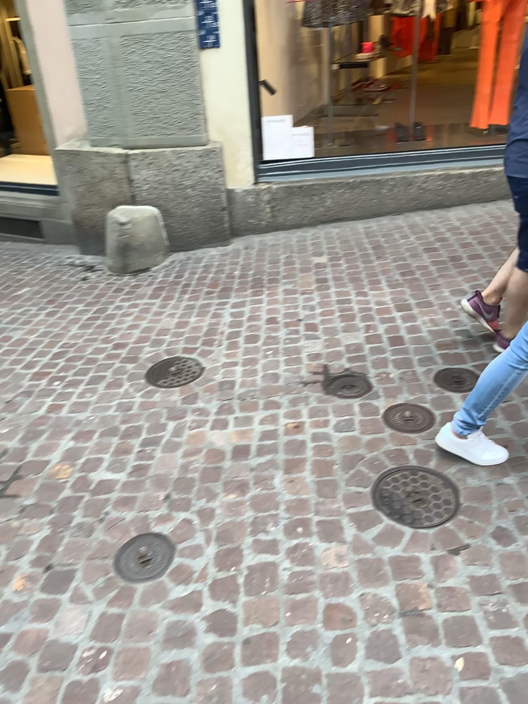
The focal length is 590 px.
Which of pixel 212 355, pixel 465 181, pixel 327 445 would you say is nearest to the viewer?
pixel 327 445

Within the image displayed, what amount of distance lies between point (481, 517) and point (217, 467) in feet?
3.20

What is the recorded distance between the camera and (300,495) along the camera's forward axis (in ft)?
6.93

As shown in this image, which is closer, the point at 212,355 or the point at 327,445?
the point at 327,445

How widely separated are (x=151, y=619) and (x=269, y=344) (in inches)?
63.5

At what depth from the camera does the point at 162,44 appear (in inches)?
149

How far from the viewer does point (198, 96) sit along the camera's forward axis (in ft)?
13.1

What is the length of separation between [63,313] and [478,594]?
9.70 feet

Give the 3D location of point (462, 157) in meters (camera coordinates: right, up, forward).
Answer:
(1.49, 1.41, 4.39)

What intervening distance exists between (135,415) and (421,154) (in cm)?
308

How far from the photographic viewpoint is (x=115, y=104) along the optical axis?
13.1 feet

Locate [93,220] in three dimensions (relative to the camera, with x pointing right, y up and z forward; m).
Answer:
(-1.31, 0.96, 4.54)

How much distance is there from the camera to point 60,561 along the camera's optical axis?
198 centimetres

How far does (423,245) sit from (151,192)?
1.96m

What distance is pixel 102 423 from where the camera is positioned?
2.66 metres

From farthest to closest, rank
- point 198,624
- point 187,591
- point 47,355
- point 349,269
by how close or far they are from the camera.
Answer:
point 349,269 → point 47,355 → point 187,591 → point 198,624

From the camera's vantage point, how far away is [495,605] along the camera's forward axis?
1.64 metres

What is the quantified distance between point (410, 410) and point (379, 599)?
3.12 ft

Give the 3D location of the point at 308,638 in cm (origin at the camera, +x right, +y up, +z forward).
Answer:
(12, -81, 161)

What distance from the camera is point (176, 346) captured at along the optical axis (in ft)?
10.5

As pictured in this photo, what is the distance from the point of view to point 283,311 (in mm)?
3375

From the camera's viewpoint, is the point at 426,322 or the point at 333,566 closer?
the point at 333,566

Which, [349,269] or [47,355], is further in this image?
[349,269]
